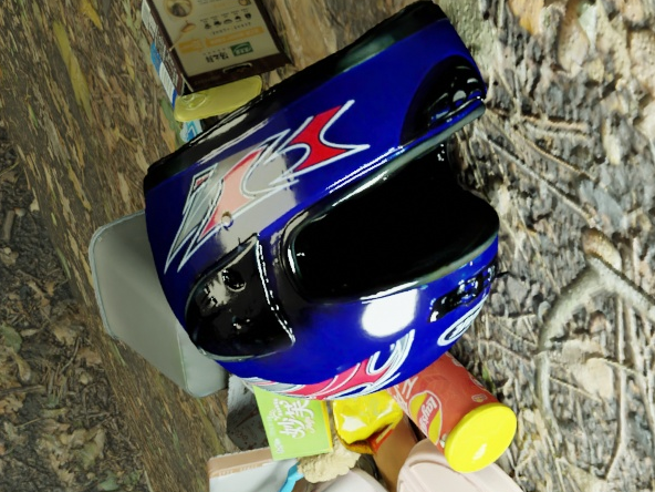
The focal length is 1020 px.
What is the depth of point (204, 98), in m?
1.091
